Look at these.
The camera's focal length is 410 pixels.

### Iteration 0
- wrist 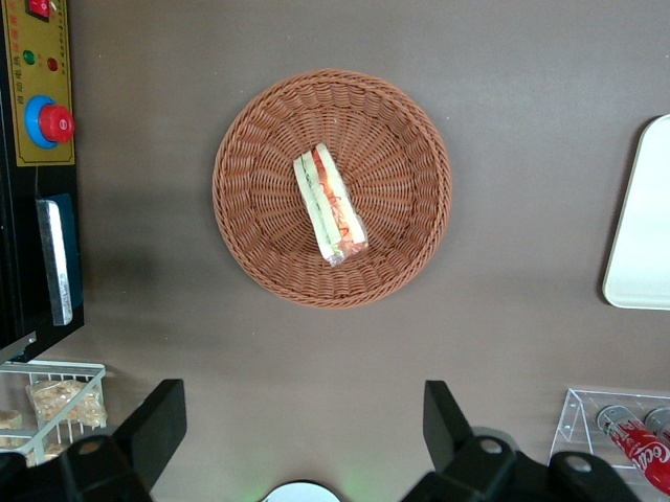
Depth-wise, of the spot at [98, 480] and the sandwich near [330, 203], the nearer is the spot at [98, 480].
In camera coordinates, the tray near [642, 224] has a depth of 54.8 cm.
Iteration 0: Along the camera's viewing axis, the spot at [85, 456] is 10.1 cm out.

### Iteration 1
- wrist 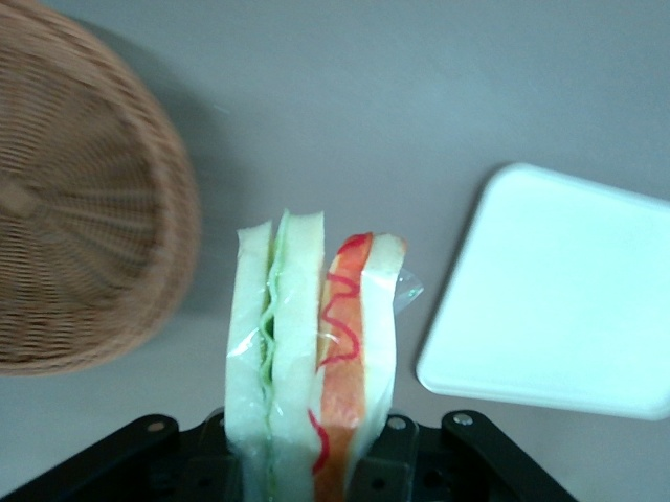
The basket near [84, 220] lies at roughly 33.7 cm from the camera.
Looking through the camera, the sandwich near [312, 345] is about 10.4 cm away.

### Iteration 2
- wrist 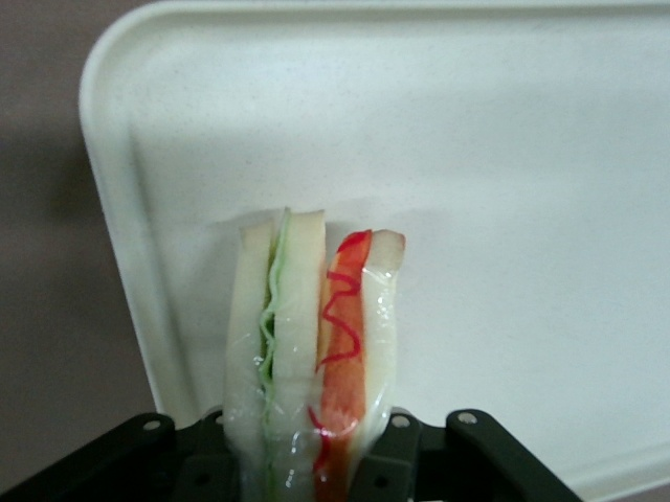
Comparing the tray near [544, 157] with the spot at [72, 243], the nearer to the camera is the spot at [72, 243].
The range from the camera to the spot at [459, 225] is 17.2 cm.

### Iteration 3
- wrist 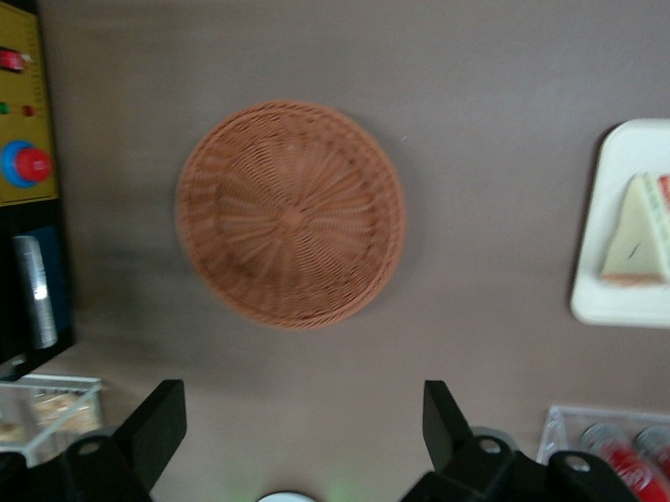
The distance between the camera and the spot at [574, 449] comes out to 62.0 cm.
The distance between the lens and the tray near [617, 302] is 54.9 cm.
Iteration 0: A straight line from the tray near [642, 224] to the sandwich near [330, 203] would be 43.2 cm long.
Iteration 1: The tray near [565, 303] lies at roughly 44.8 cm from the camera.
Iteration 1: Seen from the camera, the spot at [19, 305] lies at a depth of 35.9 cm.
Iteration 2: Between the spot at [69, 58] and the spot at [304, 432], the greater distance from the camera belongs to the spot at [69, 58].
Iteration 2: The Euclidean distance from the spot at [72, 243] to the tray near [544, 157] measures 18.7 cm.
